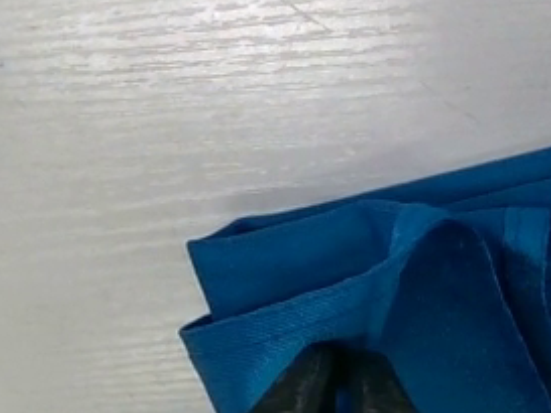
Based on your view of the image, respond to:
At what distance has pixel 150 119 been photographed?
0.18 metres

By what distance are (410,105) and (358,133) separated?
1.2 cm

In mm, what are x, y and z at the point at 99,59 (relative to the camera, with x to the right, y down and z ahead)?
(-37, -31, 176)

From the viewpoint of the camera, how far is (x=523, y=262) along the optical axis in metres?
0.15

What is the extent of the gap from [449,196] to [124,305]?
79mm

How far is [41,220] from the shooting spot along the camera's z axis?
0.19 m

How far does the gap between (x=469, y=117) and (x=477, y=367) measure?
0.05 meters

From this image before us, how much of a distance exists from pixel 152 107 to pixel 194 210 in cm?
2.4

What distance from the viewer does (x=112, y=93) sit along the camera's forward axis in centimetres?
17.7

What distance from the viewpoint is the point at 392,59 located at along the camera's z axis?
0.16m

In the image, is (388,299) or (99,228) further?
(99,228)

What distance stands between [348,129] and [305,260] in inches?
1.13

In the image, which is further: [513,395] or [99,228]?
[99,228]

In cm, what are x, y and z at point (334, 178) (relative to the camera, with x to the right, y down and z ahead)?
(1.3, -0.6, 16.9)

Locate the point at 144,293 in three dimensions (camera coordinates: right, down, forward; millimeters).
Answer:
(-30, 20, 184)

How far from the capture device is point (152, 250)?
182mm

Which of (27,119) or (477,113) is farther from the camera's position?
(27,119)

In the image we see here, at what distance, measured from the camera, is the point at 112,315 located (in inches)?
7.38

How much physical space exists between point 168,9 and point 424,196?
6.5cm

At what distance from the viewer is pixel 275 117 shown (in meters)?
0.17

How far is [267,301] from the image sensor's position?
6.46 inches
